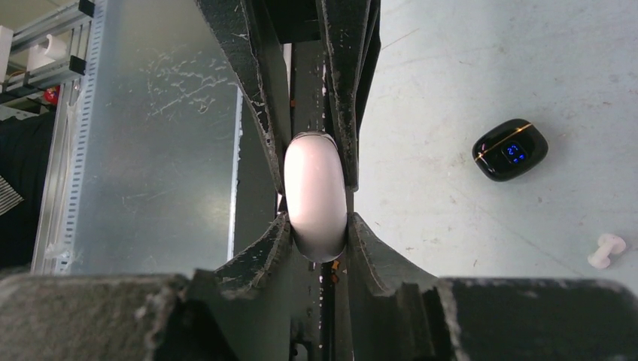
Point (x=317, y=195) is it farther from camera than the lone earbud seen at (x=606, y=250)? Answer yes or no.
no
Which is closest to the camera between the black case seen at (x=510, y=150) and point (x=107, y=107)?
black case seen at (x=510, y=150)
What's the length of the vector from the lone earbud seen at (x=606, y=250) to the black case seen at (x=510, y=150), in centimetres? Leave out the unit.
9.7
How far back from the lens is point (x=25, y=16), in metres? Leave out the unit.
0.739
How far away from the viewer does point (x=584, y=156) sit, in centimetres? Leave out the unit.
26.3
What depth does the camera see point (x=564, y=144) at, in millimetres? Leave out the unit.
270
